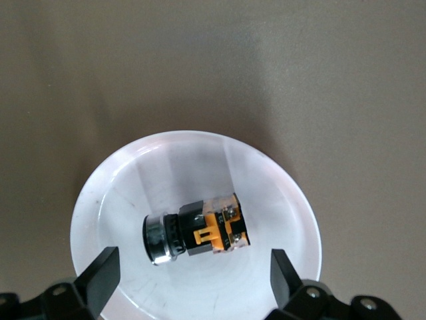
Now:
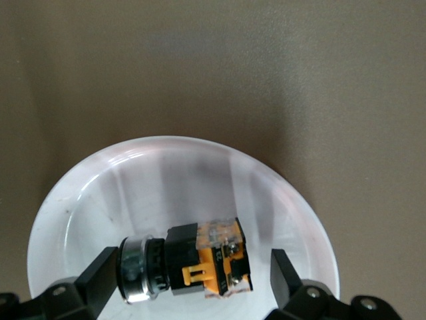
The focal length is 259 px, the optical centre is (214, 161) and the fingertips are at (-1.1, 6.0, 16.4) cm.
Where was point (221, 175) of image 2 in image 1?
[219, 159]
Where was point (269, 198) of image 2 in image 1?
[259, 174]
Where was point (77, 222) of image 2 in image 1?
[106, 210]
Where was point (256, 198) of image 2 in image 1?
[248, 175]
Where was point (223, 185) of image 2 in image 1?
[221, 167]
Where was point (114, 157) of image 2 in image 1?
[131, 153]
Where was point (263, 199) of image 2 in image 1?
[254, 176]
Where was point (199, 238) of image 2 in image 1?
[204, 209]
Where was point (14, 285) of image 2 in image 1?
[59, 266]
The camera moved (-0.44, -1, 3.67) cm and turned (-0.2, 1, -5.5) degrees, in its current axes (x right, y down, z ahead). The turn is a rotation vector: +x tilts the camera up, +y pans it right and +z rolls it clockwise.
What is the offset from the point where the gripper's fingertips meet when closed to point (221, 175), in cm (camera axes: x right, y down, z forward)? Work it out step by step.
Same point in image 1: (219, 159)
Lens distortion: small
Corrected for the turn = (219, 159) rotated by (0.2, -1, 5.5) degrees = (215, 158)
Parallax in y = 158 - 175 = -17 px
Pixels from centre = 158 - 161 = -3 px
Depth = (focal length * move down - pixels from centre * move ahead) / parallax = (259 * (-1) - (-3) * 3.67) / (-17) = (-259 - (-11.01)) / (-17) = -247.99 / (-17) = 14.6 cm
Right of the camera = (x - centre x) * depth / focal length = (221 - 214) * 14.6 / 259 = 0.4 cm
Down from the camera = (y - centre y) * depth / focal length = (175 - 161) * 14.6 / 259 = 0.8 cm
From the fingertips = (right, down, depth) - fingertips = (0.4, 0.8, 14.6) - (-1.1, 6.0, 16.4) = (1.5, -5.2, -1.8) cm
Between the fingers? no
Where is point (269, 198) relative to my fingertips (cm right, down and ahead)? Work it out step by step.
Same point in image 1: (259, 174)
Lens distortion: small
Corrected for the turn = (259, 174) rotated by (0.2, -1, 5.5) degrees = (253, 177)
Parallax in y = 177 - 198 = -21 px
Pixels from centre = 177 - 161 = 16 px
Depth = (focal length * move down - pixels from centre * move ahead) / parallax = (259 * (-1) - 16 * 3.67) / (-21) = (-259 - 58.72) / (-21) = -317.72 / (-21) = 15.1 cm
Right of the camera = (x - centre x) * depth / focal length = (269 - 214) * 15.1 / 259 = 3.2 cm
Down from the camera = (y - centre y) * depth / focal length = (198 - 161) * 15.1 / 259 = 2.2 cm
From the fingertips = (right, down, depth) - fingertips = (3.2, 2.2, 15.1) - (-1.1, 6.0, 16.4) = (4.3, -3.8, -1.3) cm
Between the fingers? no
